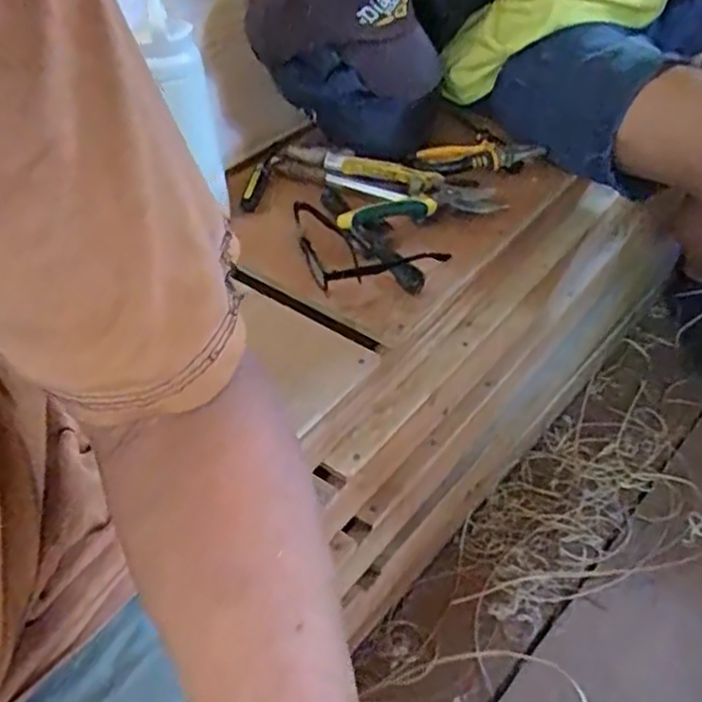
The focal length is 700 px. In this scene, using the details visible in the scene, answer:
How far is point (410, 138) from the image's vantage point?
2.782ft

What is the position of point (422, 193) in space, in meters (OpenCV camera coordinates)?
(0.078, -0.171, 0.758)

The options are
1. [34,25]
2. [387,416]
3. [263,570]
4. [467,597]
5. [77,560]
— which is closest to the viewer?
[34,25]

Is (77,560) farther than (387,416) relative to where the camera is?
No

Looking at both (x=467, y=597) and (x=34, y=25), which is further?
(x=467, y=597)

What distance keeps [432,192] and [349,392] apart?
10.92 inches

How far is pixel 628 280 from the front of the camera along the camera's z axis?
1056 millimetres

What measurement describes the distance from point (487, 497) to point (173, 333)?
716 mm

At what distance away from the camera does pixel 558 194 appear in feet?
2.741

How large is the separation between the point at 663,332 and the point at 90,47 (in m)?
1.030

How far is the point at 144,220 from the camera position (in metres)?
0.239

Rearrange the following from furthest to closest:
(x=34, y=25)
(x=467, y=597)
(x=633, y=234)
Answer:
(x=633, y=234), (x=467, y=597), (x=34, y=25)

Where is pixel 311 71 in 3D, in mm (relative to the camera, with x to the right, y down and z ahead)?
(-48, -343, 851)

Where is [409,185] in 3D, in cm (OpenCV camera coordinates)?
(6.7, -19.1, 80.5)

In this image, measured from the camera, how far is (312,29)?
0.825 metres

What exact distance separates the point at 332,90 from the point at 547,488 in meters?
0.567

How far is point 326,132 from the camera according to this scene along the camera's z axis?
89.8cm

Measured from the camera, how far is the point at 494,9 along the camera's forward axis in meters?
0.842

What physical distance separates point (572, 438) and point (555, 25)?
1.734ft

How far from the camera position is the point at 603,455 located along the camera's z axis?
0.921m

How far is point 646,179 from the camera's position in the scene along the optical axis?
807 millimetres

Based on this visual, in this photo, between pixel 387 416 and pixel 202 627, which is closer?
pixel 202 627

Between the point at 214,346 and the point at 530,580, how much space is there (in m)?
0.647
